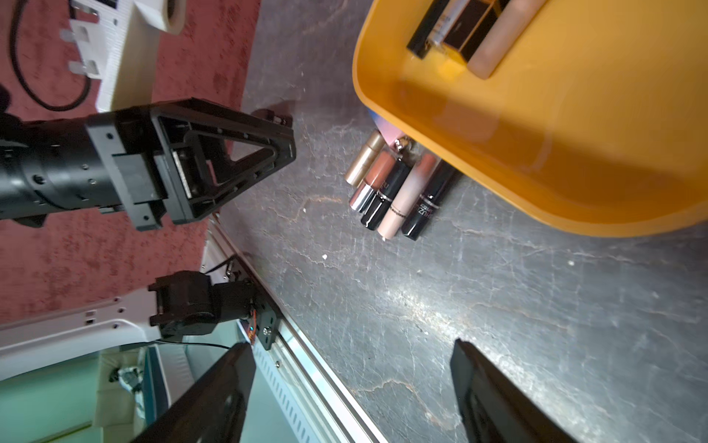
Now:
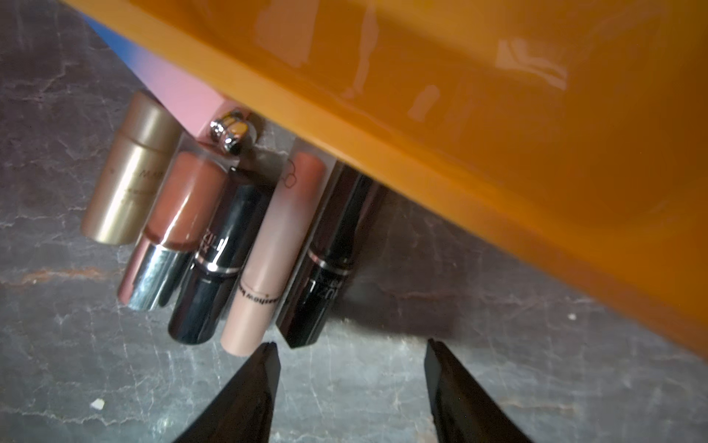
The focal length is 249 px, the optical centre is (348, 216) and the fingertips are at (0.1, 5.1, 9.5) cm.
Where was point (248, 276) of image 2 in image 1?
[395, 203]
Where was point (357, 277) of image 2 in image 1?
[442, 217]
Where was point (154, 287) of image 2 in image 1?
[361, 202]
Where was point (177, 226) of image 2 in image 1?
[375, 179]
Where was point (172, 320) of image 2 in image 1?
[362, 218]
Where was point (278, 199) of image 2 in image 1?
[413, 171]
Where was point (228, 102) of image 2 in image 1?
[403, 133]
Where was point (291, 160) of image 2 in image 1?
[421, 156]
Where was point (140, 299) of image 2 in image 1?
[356, 205]
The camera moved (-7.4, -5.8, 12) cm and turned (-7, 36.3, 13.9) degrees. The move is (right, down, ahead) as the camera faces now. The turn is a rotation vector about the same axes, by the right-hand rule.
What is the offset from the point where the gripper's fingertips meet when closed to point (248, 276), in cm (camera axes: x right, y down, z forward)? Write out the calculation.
Match in image 1: (395, 203)
Lens distortion: small
Corrected for the turn = (395, 203) rotated by (7, -36.3, -13.9) degrees = (220, 178)
Shift in y = 178 - 276 = -98 px
Pixels from centre = 178 - 216 = -38 px
Depth = (focal length · move down - pixels from centre · move ahead) / shift = (249 · (-5.8) - (-38) · 12) / (-98) = (-1444.2 - (-456)) / (-98) = -988.2 / (-98) = 10.1 cm
Right of the camera = (x - centre x) · depth / focal length = (248 - 348) · 10.1 / 249 = -4.1 cm
Down from the camera = (y - centre y) · depth / focal length = (276 - 216) · 10.1 / 249 = 2.4 cm
Offset = (right, down, depth) - fingertips = (-4.1, 2.4, 10.1) - (0.1, 5.1, 9.5) = (-4.2, -2.7, 0.6) cm
Is that point where the fingertips would close? no
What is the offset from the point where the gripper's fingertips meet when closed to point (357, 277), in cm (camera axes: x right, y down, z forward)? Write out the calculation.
Match in image 1: (442, 217)
Lens distortion: small
Corrected for the turn = (442, 217) rotated by (7, -36.3, -13.9) degrees = (273, 183)
Shift in y = 183 - 277 = -94 px
Pixels from centre = 183 - 216 = -33 px
Depth = (focal length · move down - pixels from centre · move ahead) / shift = (249 · (-5.8) - (-33) · 12) / (-94) = (-1444.2 - (-396)) / (-94) = -1048.2 / (-94) = 11.2 cm
Right of the camera ≈ 0.4 cm
Down from the camera ≈ 2.5 cm
Offset = (right, down, depth) - fingertips = (0.4, 2.5, 11.2) - (0.1, 5.1, 9.5) = (0.3, -2.6, 1.7) cm
Is that point where the fingertips would close? no
